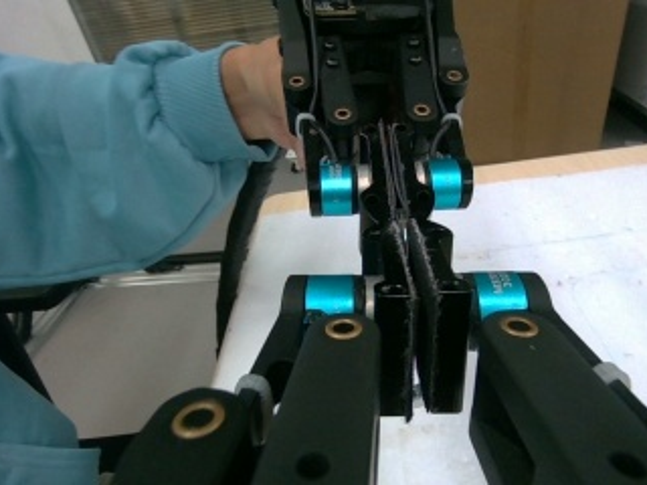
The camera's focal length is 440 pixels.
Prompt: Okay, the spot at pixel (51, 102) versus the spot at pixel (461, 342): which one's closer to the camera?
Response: It looks like the spot at pixel (461, 342) is nearer.

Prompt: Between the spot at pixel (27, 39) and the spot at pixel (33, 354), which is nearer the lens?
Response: The closer one is the spot at pixel (33, 354).

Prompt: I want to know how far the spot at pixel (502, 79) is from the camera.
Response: 178.8 cm.

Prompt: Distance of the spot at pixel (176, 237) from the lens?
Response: 33.2 cm.

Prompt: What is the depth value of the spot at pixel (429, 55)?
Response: Roughly 18.2 cm.

